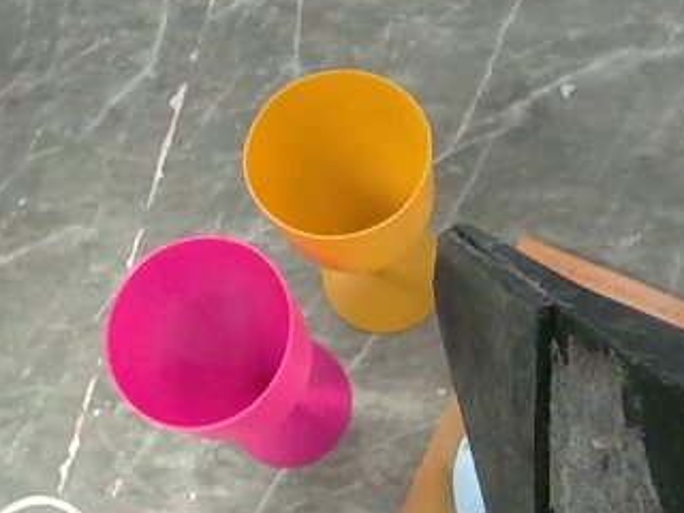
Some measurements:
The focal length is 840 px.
Question: In a photo editor, should I drag the pink cup at 212,345 right or left to bring it horizontally closer to the orange cup at 340,189? Answer in JSON.
Answer: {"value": "right"}

Question: Turn the image a quarter turn counterclockwise. Which of the pink cup at 212,345 or the orange cup at 340,189 would then be further right? Answer in JSON.
Answer: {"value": "the pink cup"}

Question: Suppose the orange cup at 340,189 gets carried past the pink cup at 212,345 to its far side. Would it go right or left across the image? Answer in JSON.
Answer: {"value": "left"}

